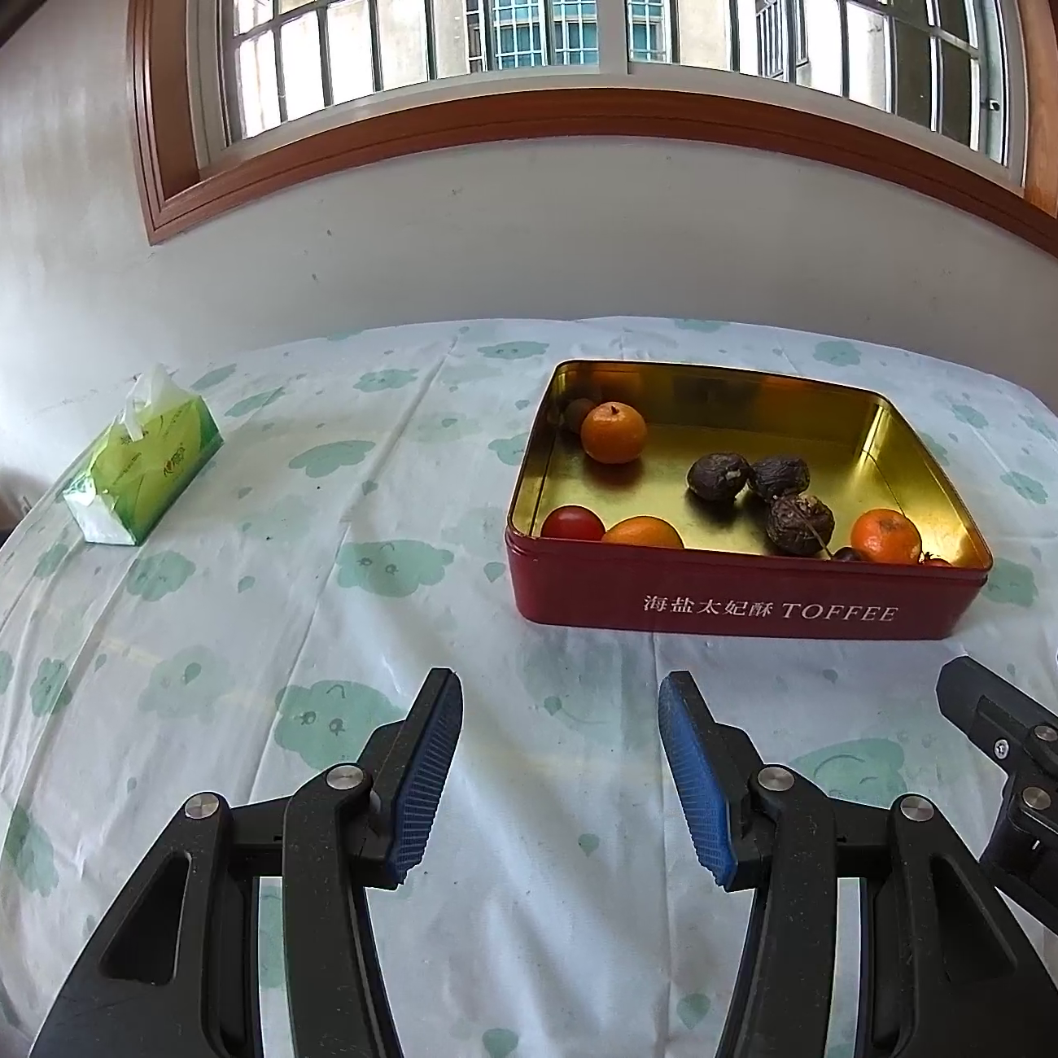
Prompt: If you ran np.fliplr on the photo, which side would the green tissue pack appear on, right or left?
Response: right

Prompt: If this image were rotated 180 degrees, on which side of the green tissue pack would the orange located at x=611, y=427 be, right or left?
Response: left

